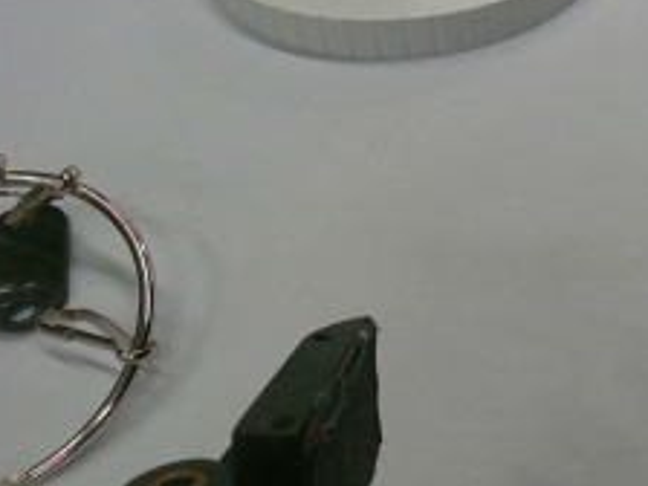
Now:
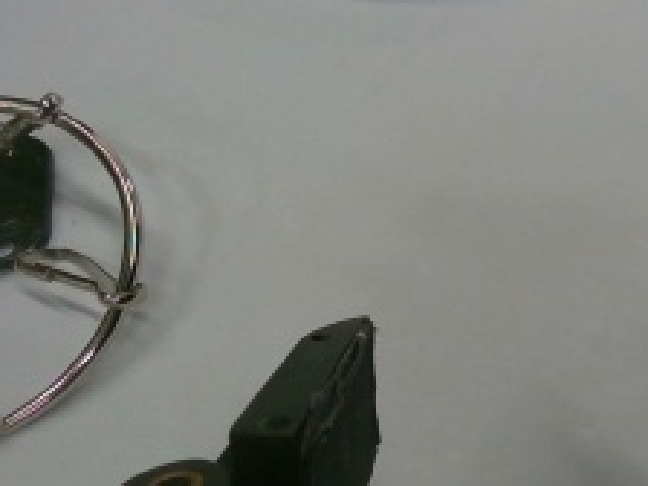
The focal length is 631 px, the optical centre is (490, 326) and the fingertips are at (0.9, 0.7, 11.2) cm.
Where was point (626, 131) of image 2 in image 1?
[611, 172]
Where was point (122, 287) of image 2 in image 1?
[138, 344]
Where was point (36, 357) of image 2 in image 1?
[56, 413]
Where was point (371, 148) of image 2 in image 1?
[368, 203]
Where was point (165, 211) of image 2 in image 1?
[175, 270]
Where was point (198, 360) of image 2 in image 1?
[209, 410]
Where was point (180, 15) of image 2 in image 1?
[186, 86]
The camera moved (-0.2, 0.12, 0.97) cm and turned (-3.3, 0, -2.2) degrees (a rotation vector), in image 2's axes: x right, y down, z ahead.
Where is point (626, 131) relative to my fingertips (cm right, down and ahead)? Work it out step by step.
In image 1: (611, 172)
Lens distortion: small
Corrected for the turn = (611, 172) rotated by (3.3, 0, 2.2) degrees = (620, 138)
Disparity in y = 138 − 131 = 7 px, too small to triangulate
Depth ≈ 18.3 cm
Right of the camera = (x − centre x) × depth / focal length = (626 − 490) × 18.3 / 631 = 3.9 cm
Down from the camera = (y − centre y) × depth / focal length = (131 − 326) × 18.3 / 631 = -5.7 cm
Offset = (right, down, depth) − fingertips = (3.9, -5.7, 18.3) − (0.9, 0.7, 11.2) = (3.0, -6.4, 7.1) cm
Between the fingers? no
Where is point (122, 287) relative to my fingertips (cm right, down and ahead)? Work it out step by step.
In image 1: (138, 344)
Lens distortion: small
Corrected for the turn = (138, 344) rotated by (3.3, 0, 2.2) degrees = (138, 294)
Disparity in x = 138 − 122 = 16 px
Pixels from centre = 138 − 490 = -352 px
Depth = (focal length × move right − pixels from centre × move ahead) / disparity = (631 × (-0.2) − (-352) × 0.97) / 16 = (-126.2 − (-341.44)) / 16 = 215.24 / 16 = 13.5 cm
Right of the camera = (x − centre x) × depth / focal length = (122 − 490) × 13.5 / 631 = -7.9 cm
Down from the camera = (y − centre y) × depth / focal length = (287 − 326) × 13.5 / 631 = -0.8 cm
Offset = (right, down, depth) − fingertips = (-7.9, -0.8, 13.5) − (0.9, 0.7, 11.2) = (-8.8, -1.5, 2.3) cm
Between the fingers? no
